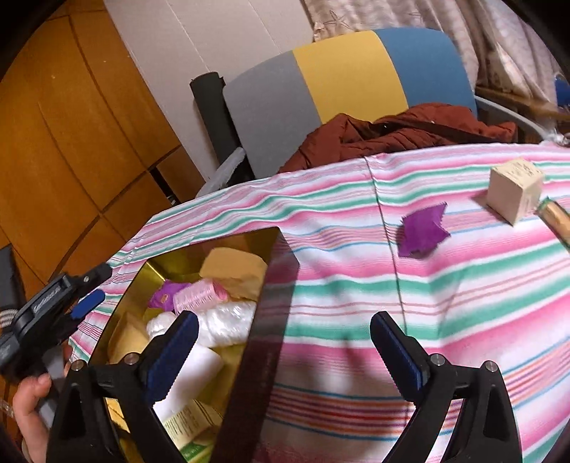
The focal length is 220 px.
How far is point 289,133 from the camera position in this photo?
0.82 m

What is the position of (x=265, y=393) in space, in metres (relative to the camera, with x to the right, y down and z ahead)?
(-0.014, 0.108, 0.139)

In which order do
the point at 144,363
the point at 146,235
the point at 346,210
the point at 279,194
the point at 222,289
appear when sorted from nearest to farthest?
the point at 144,363
the point at 222,289
the point at 346,210
the point at 279,194
the point at 146,235

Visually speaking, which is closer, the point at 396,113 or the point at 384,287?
the point at 384,287

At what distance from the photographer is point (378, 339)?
0.10 metres

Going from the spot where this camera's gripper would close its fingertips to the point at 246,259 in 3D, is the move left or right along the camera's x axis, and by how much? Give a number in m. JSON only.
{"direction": "left", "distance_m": 0.034}

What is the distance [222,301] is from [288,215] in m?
0.15

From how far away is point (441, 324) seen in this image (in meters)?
0.13

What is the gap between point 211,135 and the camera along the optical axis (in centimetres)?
98.6

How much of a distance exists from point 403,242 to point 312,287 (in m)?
0.10

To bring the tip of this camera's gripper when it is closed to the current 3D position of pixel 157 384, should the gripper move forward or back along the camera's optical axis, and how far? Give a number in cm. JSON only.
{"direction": "back", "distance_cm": 6.9}

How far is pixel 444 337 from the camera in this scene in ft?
0.41

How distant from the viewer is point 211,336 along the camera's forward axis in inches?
7.17

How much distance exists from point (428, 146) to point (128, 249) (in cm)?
89.7

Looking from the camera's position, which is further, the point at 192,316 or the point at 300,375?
the point at 300,375

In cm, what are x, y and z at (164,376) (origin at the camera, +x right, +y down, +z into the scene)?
(-4.7, 5.0, 6.7)

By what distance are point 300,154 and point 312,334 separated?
466 millimetres

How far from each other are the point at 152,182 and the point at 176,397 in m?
1.12

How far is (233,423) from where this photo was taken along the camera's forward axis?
101 mm

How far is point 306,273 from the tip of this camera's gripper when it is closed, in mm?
100

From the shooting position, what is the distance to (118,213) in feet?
2.46

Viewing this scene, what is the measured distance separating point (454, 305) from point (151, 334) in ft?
0.97

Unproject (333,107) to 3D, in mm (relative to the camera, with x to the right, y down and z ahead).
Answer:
(193, -554, 713)

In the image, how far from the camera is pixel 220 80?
844 millimetres

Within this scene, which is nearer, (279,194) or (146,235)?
(279,194)

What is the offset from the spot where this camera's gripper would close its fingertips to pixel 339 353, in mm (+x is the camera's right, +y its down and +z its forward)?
(41, 42, 20)

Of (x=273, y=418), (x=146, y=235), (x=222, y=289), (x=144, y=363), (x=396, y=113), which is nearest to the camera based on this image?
(x=144, y=363)
